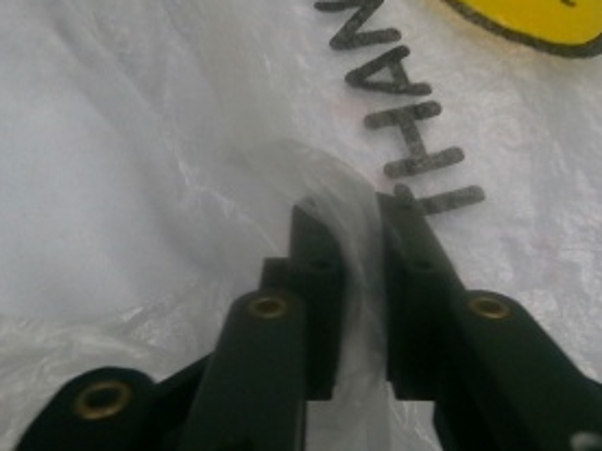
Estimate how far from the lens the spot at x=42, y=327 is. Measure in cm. 10.9 centimetres.
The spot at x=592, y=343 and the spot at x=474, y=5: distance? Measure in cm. 13.5 centimetres.
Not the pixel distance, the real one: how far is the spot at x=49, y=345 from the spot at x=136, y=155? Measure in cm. 6.0 centimetres.
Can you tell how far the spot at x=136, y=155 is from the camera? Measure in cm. 14.3 centimetres.
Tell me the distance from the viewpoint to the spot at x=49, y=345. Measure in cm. 10.8 centimetres.
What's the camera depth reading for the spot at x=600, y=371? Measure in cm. 12.7 centimetres.
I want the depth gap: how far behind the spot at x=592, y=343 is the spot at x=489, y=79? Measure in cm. 4.7 centimetres.
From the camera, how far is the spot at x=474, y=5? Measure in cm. 18.8 centimetres.
